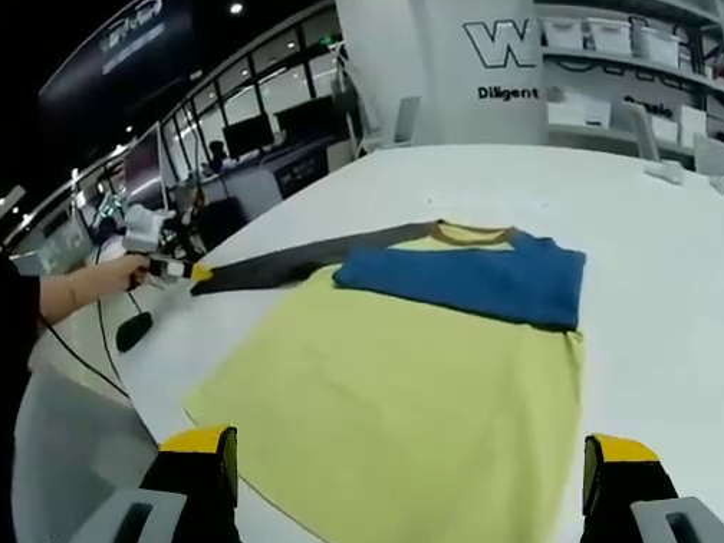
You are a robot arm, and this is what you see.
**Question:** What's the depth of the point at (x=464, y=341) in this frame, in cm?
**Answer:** 26.2 cm.

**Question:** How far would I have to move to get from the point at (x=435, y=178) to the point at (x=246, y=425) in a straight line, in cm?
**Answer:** 65.9 cm.

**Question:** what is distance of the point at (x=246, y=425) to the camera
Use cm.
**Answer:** 24.3 cm.

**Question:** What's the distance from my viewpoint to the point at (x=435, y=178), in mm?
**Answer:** 706 mm.

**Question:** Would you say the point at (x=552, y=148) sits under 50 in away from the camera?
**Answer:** Yes.

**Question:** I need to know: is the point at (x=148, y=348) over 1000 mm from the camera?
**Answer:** No.

